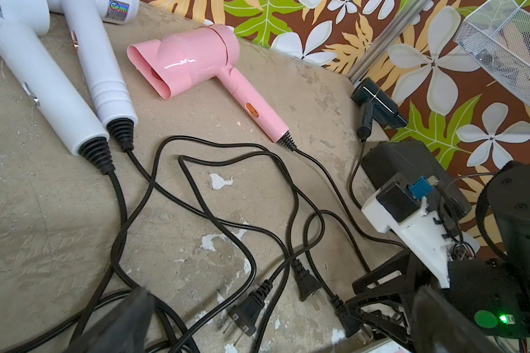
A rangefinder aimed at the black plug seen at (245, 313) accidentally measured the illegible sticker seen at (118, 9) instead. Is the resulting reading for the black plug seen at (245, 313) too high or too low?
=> Too high
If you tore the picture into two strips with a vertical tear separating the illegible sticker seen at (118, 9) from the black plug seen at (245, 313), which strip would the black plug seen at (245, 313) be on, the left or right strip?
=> Right
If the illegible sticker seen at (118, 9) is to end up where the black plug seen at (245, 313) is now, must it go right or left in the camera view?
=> Right
